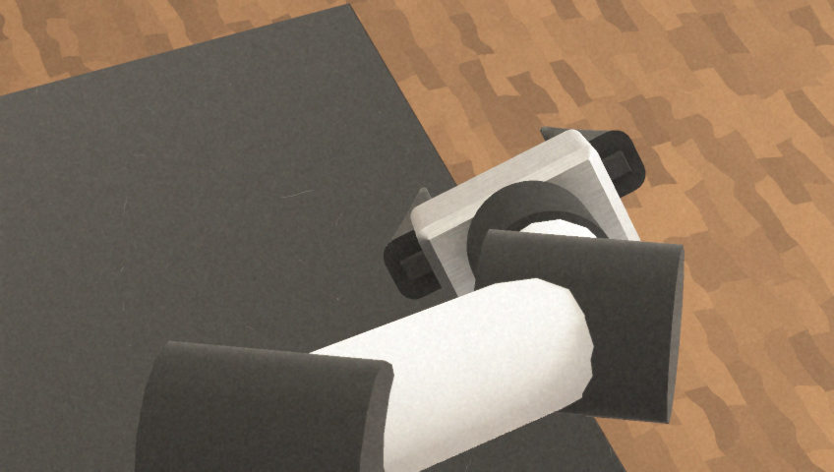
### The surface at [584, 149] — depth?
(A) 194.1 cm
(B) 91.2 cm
B

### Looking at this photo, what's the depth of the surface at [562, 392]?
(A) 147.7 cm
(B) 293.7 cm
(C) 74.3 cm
C

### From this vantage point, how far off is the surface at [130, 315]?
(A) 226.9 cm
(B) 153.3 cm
B

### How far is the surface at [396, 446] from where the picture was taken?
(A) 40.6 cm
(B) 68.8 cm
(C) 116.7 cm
B

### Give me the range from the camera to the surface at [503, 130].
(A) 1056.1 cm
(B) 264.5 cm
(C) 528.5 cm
B

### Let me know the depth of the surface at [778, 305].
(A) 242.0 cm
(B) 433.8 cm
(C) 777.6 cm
A

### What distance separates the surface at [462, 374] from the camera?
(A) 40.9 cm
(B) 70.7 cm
B

